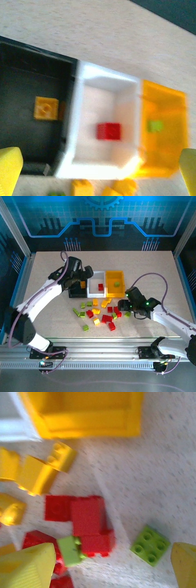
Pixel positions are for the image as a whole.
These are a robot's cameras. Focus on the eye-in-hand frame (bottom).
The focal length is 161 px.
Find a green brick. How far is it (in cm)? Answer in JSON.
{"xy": [150, 545], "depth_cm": 16.6}
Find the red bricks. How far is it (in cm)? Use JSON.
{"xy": [87, 514], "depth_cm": 17.2}
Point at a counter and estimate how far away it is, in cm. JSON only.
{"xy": [183, 473], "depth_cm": 18.0}
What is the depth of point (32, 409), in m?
0.166
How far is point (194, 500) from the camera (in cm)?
17.6
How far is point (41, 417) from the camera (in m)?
0.172
